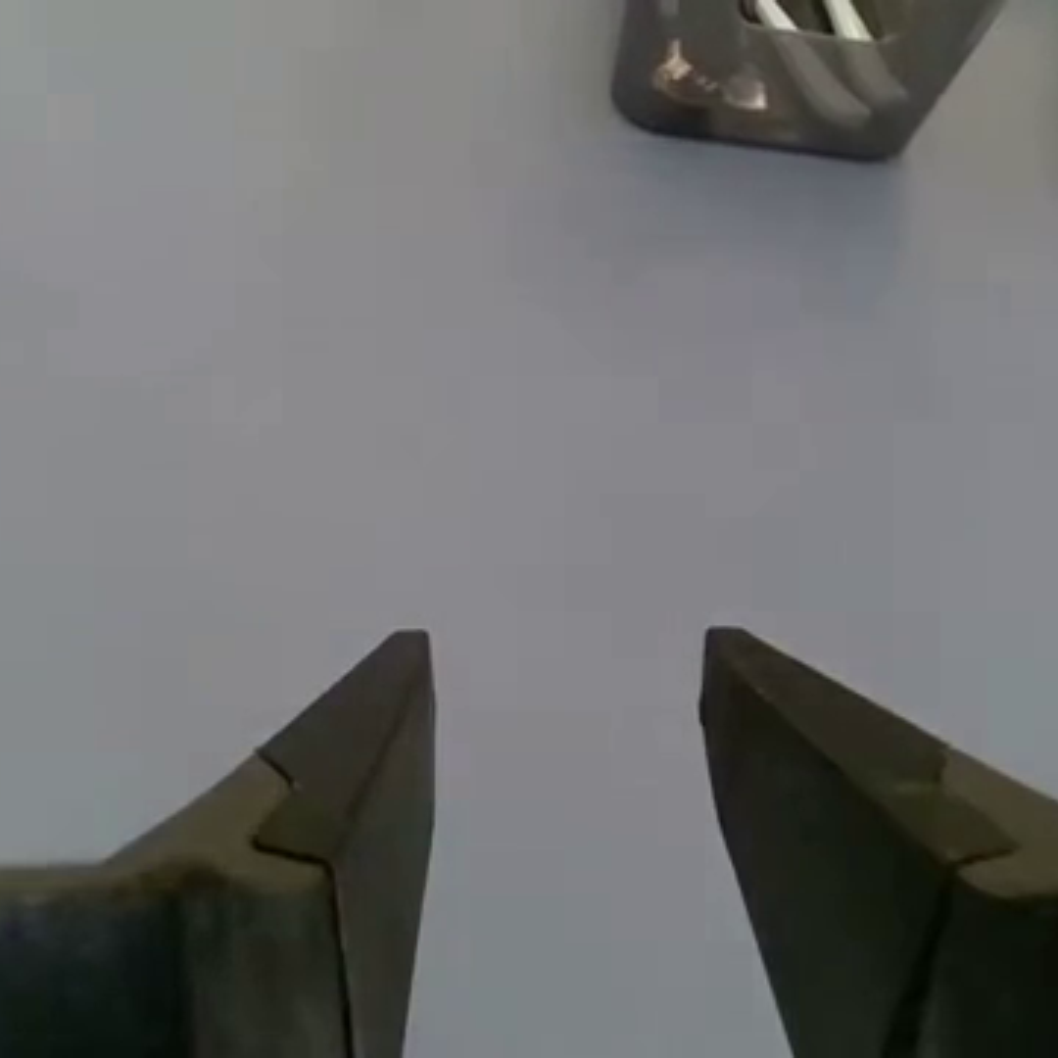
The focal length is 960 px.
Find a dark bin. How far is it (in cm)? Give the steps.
Location: (794, 72)
Endpoints: (612, 80), (953, 80)
Apparent size = 953 - 612 = 341 px
True size: about 12.5 cm
Depth = focal length * true size / apparent size = 960 * 12.5 / 341 = 35.2 cm
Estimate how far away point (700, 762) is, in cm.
25.0
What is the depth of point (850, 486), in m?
0.301
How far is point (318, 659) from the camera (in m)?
0.258
